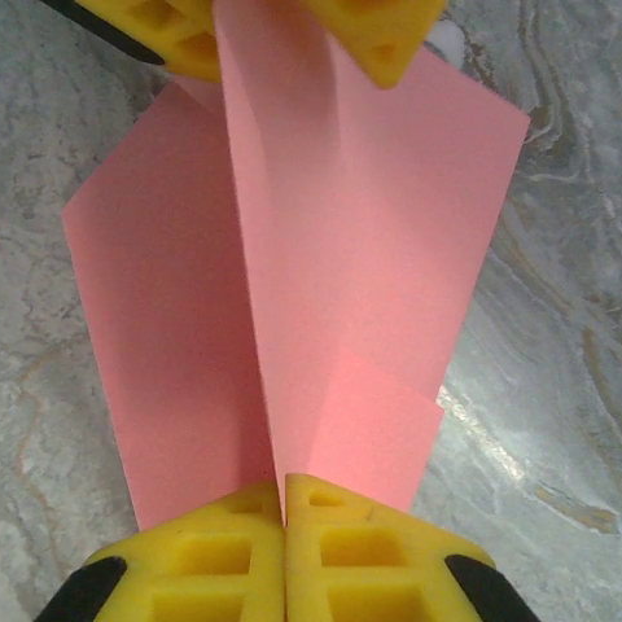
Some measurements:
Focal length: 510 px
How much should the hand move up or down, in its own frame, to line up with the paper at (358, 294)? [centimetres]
Up: 2.2 centimeters
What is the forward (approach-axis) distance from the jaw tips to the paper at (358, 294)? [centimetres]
4.5 centimeters
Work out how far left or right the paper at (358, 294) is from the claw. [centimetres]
Right: 1.8 centimeters
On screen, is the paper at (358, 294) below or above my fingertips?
Above
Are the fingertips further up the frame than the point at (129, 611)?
Yes
